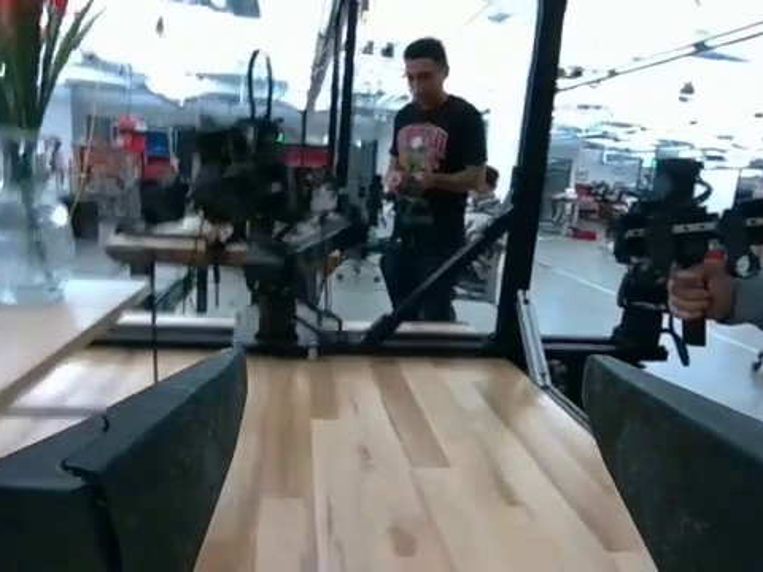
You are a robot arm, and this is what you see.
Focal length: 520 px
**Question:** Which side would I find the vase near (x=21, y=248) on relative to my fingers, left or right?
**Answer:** left

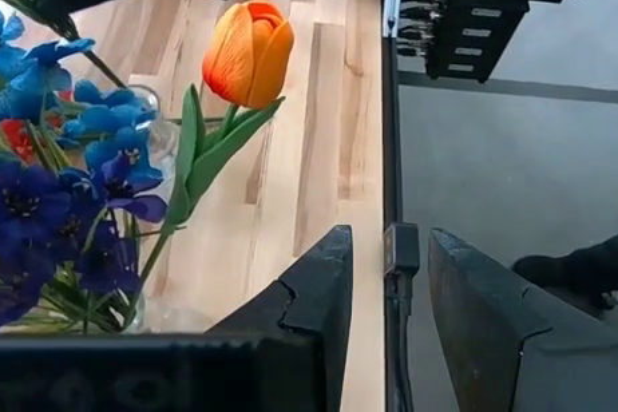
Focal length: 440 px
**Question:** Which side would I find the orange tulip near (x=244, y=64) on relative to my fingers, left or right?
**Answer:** left

